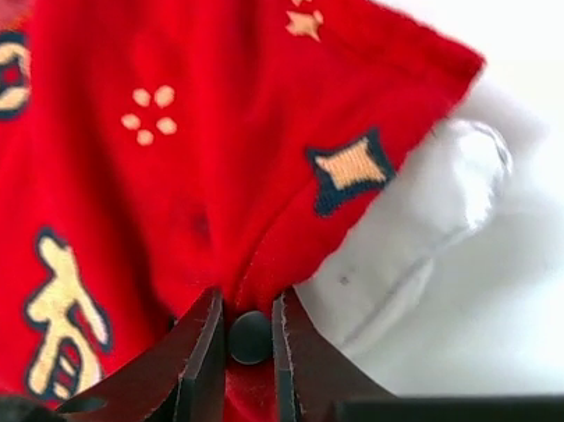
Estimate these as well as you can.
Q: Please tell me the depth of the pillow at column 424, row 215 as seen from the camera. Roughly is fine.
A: 19 cm
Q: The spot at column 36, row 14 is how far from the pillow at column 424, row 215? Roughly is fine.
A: 17 cm
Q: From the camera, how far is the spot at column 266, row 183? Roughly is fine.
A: 17 cm
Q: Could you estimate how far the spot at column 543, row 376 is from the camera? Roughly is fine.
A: 24 cm
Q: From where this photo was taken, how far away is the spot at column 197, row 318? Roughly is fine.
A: 11 cm
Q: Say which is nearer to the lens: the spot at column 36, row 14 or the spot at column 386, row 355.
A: the spot at column 36, row 14
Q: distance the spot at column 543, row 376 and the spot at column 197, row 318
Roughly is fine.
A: 18 cm
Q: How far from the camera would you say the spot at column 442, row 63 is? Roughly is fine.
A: 19 cm
